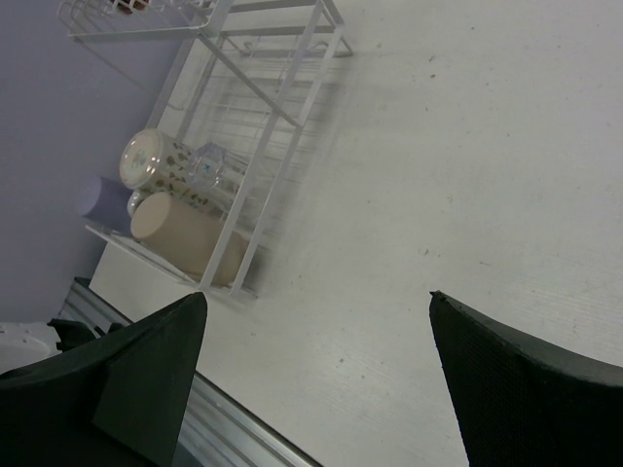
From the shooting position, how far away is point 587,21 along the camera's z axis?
400mm

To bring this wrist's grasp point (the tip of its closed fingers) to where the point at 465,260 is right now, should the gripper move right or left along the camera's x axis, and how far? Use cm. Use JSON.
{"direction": "right", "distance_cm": 15.6}

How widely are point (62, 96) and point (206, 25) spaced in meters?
0.497

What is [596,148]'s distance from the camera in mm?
367

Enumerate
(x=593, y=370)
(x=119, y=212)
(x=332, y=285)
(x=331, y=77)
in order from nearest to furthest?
(x=593, y=370)
(x=332, y=285)
(x=119, y=212)
(x=331, y=77)

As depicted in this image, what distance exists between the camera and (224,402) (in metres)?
0.508

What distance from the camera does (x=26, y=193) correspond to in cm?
68.1

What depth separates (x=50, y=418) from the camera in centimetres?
6.3

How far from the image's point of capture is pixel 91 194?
0.509 m

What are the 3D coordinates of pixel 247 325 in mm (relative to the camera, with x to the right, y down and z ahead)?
(-99, 119, 530)

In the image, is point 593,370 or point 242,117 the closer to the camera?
point 593,370

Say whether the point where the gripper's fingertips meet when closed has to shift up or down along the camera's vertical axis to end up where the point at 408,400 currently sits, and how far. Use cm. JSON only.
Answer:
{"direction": "down", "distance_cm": 14.9}

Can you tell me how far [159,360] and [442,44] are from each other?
51.7cm

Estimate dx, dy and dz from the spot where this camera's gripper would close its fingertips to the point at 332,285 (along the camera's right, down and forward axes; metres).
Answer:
(0.018, 0.039, 0.328)

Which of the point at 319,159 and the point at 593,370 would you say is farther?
the point at 319,159

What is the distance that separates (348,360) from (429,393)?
0.098 m

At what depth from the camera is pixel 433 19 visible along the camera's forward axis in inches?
19.79

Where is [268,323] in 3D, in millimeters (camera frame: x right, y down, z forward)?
(-68, 112, 513)

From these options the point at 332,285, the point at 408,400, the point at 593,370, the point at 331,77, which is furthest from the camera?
the point at 331,77

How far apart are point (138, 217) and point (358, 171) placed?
273 mm

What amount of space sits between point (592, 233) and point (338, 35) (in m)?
0.388

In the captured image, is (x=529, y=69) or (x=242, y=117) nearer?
(x=529, y=69)

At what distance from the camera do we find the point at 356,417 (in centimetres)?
41.8

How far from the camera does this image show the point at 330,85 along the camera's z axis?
56.9 centimetres

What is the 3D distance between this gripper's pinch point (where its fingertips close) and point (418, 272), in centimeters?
29.9

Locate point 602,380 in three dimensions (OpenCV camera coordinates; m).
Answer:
(0.048, 0.024, 0.064)

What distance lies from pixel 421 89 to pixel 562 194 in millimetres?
215
